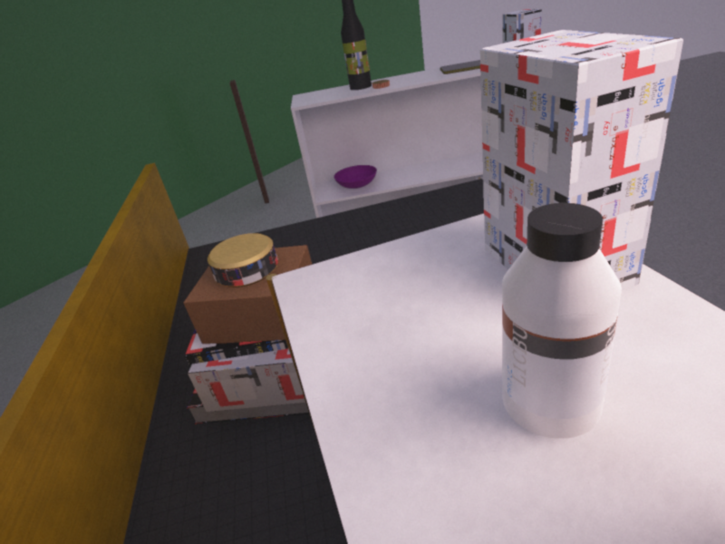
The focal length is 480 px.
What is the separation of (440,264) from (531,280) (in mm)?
189

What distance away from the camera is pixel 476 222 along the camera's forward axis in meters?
0.448

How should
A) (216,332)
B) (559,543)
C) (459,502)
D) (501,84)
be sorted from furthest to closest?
(216,332) → (501,84) → (459,502) → (559,543)

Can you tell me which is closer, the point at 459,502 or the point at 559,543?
the point at 559,543

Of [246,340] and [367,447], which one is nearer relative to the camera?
[367,447]

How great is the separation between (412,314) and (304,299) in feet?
0.305

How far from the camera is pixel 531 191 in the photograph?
31.2 centimetres

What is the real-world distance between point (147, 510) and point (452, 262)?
0.477m

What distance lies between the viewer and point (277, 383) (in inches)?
24.12

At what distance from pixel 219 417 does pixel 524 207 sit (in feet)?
1.727

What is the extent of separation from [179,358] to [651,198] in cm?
73.2

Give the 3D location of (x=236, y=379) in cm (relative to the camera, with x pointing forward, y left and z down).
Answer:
(61.0, 16.1, 13.8)

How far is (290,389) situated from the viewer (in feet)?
2.026

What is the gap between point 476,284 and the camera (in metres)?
0.366

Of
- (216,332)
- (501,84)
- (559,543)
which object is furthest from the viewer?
(216,332)

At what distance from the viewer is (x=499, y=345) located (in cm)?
30.6

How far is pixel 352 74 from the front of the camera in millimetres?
1245

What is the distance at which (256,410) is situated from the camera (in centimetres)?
65.9

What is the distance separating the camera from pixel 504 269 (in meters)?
0.376

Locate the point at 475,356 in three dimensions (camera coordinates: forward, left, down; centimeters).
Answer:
(30.1, -7.2, 5.4)

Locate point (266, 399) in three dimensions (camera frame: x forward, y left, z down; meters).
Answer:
(0.629, 0.126, 0.168)

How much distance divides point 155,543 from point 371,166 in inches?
43.90

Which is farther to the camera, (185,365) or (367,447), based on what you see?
(185,365)
